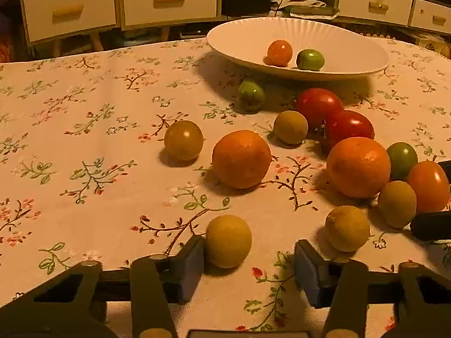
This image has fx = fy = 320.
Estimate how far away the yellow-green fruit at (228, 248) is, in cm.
15.7
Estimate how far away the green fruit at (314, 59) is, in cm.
36.4
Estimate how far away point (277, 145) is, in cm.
24.5
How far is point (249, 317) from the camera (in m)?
0.137
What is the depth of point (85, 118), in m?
0.260
